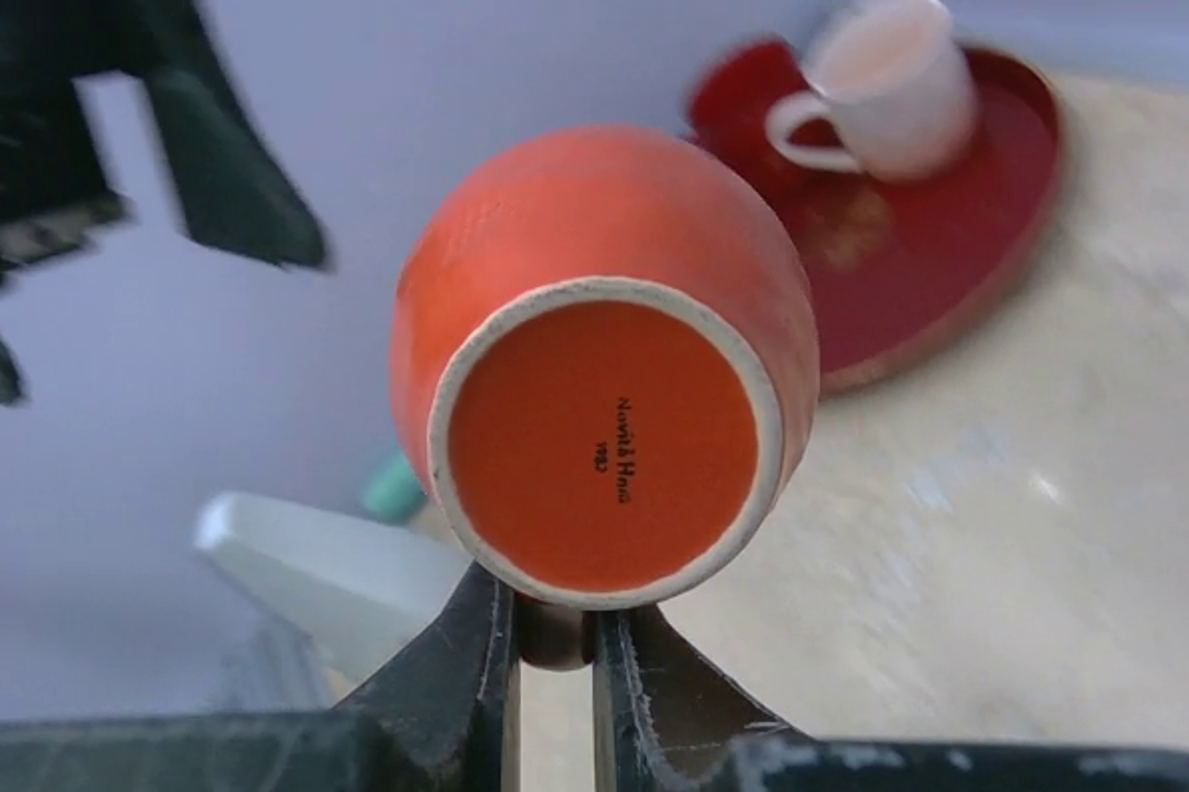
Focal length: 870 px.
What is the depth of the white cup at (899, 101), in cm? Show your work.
Real size ≈ 12.2 cm
Edges: (812, 46), (965, 144)
Size in pixels = √((965 − 812)² + (144 − 46)²) = 182 px
Depth = focal length × real size ÷ size in pixels = 870 × 12.2 ÷ 182 = 58.3 cm
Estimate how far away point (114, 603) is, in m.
0.746
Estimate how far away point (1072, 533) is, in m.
0.431
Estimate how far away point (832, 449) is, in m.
0.542
